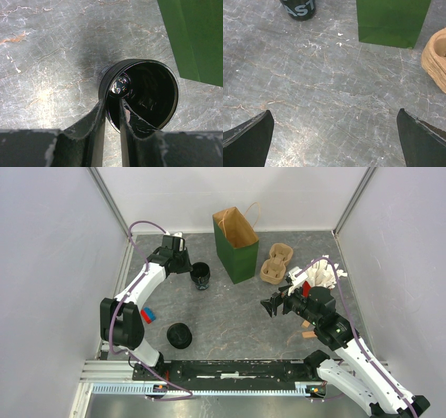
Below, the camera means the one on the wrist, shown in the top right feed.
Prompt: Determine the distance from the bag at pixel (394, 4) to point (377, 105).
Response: Roughly 16.9 centimeters.

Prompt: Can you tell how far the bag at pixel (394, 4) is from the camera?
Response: Maybe 33.5 centimeters.

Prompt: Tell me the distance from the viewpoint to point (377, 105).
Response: 39.1 centimeters, roughly.

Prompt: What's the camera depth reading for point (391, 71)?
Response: Looks like 41.4 centimeters.

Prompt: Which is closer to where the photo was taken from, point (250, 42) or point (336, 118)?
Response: Point (336, 118) sits closer.

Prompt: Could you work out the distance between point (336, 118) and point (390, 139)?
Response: ~9.9 centimeters

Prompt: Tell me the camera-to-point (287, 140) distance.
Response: Estimated at 38.5 centimeters.

